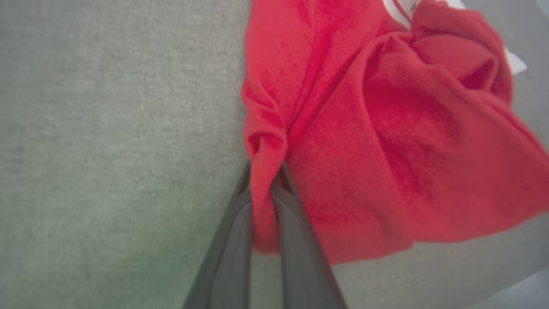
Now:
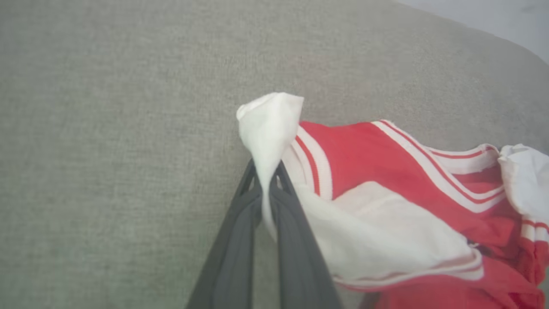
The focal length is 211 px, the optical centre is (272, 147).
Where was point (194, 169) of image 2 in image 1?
[103, 42]
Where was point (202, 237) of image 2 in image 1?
[113, 123]
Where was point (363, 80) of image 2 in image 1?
out of view
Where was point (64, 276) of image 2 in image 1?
out of view
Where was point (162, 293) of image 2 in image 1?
[61, 188]
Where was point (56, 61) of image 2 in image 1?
out of view
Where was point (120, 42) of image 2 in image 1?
out of view
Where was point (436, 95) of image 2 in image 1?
out of view
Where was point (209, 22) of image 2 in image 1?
out of view
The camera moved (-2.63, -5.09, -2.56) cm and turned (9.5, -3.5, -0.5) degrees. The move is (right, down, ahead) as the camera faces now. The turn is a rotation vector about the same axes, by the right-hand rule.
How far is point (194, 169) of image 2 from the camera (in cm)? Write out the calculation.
Match in image 1: (103, 42)
Lens distortion: too large to triangulate
Depth ≈ 14.2 cm
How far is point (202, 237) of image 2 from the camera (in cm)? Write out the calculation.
Match in image 1: (113, 123)
Lens distortion: small
With the camera's turn undone = (113, 123) rotated by (-9.5, 3.5, 0.5) degrees = (133, 157)
Disparity in y = 157 - 237 = -80 px
Pixels from centre = 157 - 147 = 10 px
Depth = (focal length · move down - pixels from centre · move ahead) / disparity = (211 · (-5.09) - 10 · (-2.56)) / (-80) = (-1073.99 - (-25.6)) / (-80) = -1048.39 / (-80) = 13.1 cm
